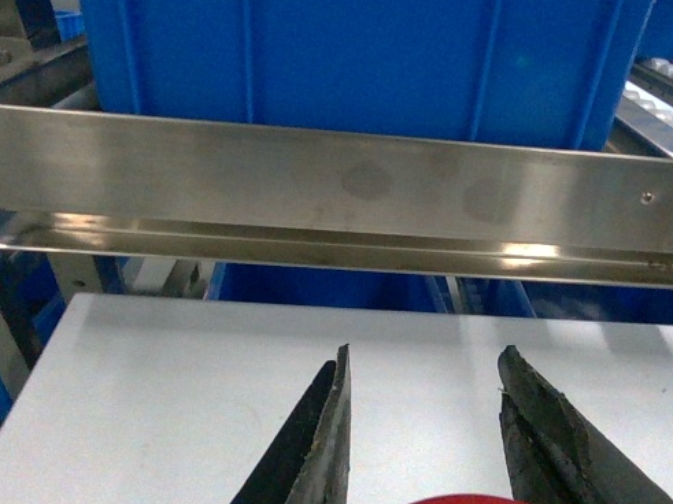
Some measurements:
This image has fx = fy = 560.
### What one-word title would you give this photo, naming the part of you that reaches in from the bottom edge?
Gripper

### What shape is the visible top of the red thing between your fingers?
Its visible top is a smooth, shallow curve.

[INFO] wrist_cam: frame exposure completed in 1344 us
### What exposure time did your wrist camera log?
1344 us

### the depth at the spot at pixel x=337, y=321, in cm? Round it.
The camera is 45 cm from the spot at pixel x=337, y=321.

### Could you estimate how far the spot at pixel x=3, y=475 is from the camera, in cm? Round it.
That's 35 cm.

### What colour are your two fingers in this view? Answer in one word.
Black

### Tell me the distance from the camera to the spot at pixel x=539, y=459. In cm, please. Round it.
Approximately 8 cm.

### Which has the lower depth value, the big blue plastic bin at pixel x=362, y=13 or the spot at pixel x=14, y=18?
Should be the big blue plastic bin at pixel x=362, y=13.

